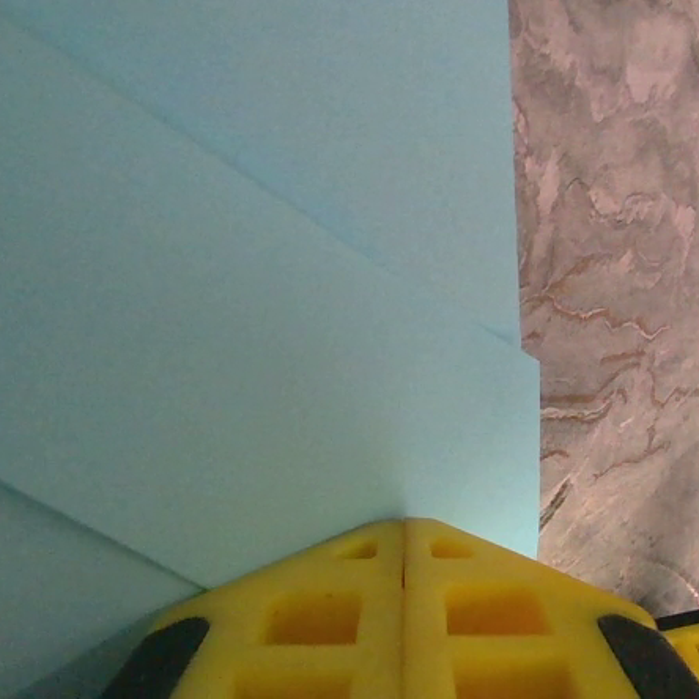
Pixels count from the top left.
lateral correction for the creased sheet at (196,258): left
